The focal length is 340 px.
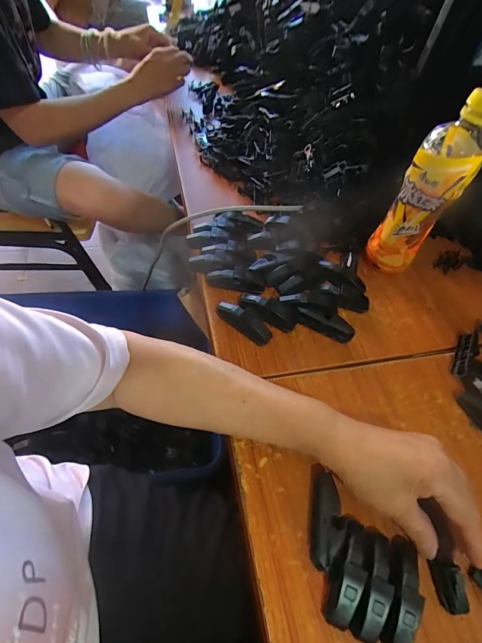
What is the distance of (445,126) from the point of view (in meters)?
0.379

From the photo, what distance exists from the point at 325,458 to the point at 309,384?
3.93 inches

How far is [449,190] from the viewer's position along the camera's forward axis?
0.385 meters

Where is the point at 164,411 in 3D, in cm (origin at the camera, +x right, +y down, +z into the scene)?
(-7.0, 8.3, 31.4)

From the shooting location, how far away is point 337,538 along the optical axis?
282mm

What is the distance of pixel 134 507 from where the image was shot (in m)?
0.381

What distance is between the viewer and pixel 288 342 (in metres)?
0.407

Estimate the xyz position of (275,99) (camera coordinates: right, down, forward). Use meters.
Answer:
(0.064, -0.412, 0.637)

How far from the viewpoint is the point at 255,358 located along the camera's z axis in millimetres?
387

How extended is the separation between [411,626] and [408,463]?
11.5 cm

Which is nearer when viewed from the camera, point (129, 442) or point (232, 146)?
point (232, 146)

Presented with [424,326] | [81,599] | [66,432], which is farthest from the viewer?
[66,432]

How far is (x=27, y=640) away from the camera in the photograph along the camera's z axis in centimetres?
19.7

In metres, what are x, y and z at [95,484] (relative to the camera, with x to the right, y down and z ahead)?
(-0.162, 0.182, 0.382)

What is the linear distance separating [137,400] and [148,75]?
0.692m

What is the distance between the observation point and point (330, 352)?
407mm

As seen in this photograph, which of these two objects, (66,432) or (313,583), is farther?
(66,432)

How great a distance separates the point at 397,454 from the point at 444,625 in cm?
14.1

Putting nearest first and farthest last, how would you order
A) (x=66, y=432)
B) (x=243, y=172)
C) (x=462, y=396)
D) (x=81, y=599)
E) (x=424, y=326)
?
(x=81, y=599)
(x=462, y=396)
(x=424, y=326)
(x=243, y=172)
(x=66, y=432)

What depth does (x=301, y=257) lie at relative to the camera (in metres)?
0.463

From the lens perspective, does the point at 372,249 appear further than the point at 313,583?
Yes

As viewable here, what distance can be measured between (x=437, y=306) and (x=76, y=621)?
1.706ft

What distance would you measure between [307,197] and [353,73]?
11.04 inches
